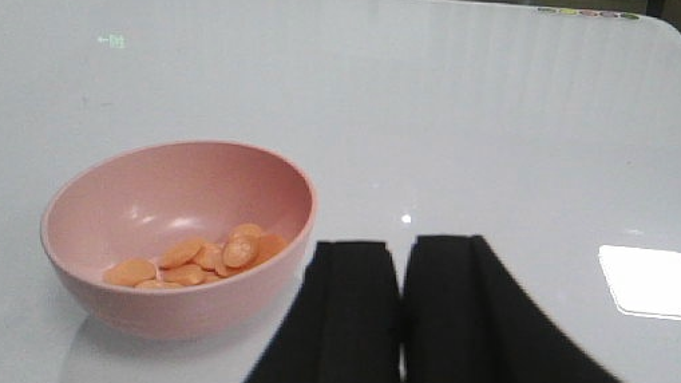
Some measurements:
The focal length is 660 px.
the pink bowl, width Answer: 0.121 m
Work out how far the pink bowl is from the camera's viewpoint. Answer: 0.386 m
